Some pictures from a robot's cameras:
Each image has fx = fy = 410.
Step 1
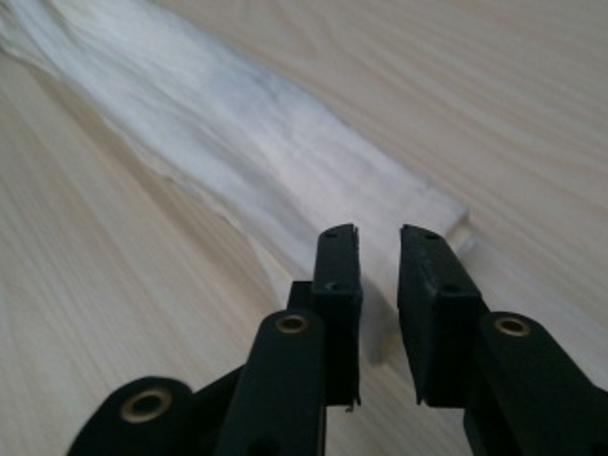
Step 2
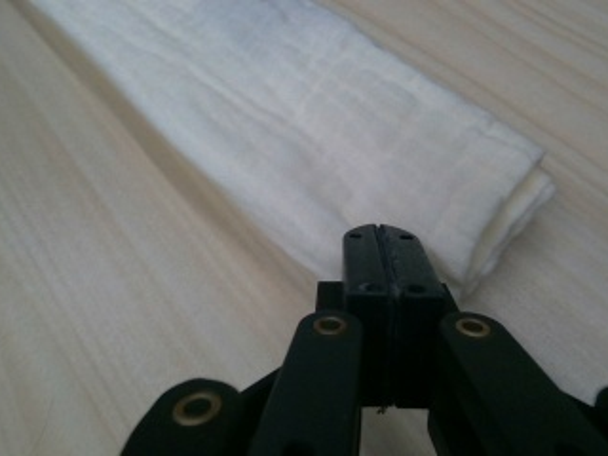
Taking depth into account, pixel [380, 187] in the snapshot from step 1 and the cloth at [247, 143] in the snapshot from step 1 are 6.2 cm apart.
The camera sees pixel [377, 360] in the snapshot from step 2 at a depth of 7.5 cm.
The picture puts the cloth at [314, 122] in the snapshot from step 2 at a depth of 14.2 cm.
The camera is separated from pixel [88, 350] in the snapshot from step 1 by 15.0 cm.
